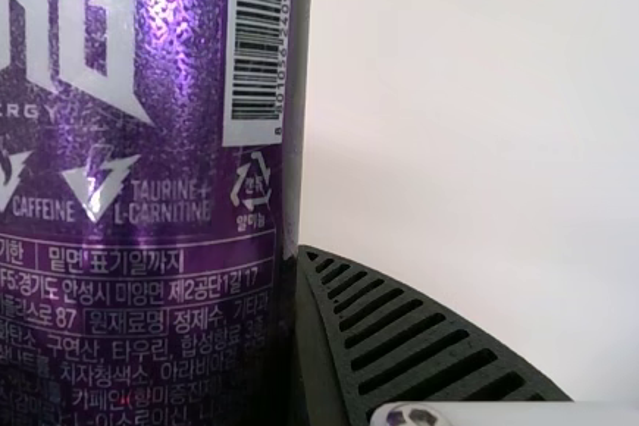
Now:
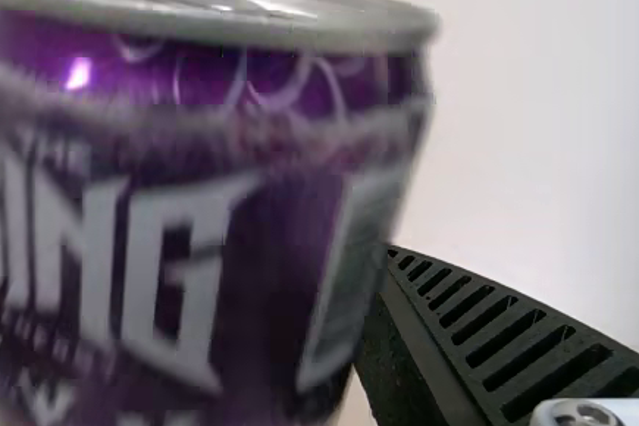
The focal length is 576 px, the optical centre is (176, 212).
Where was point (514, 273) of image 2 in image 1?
hidden
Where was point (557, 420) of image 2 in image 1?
on the gripper
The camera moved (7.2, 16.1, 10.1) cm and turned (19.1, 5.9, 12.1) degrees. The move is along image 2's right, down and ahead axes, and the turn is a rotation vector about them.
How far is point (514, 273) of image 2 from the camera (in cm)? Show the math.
Match in image 1: hidden, so can't triangulate
Estimated depth ≈ 26.4 cm
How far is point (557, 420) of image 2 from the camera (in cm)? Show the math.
Match in image 1: it moves with the camera, so can't triangulate
Estimated depth ≈ 6.3 cm
